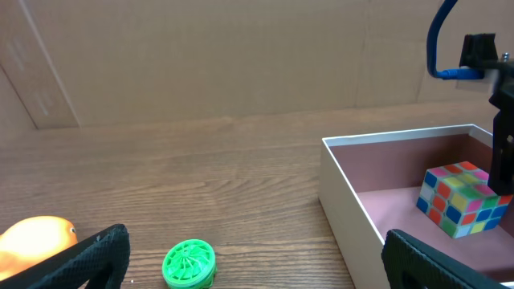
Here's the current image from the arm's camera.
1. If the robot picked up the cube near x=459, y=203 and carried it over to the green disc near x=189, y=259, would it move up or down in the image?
down
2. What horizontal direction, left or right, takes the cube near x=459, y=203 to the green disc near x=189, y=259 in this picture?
left
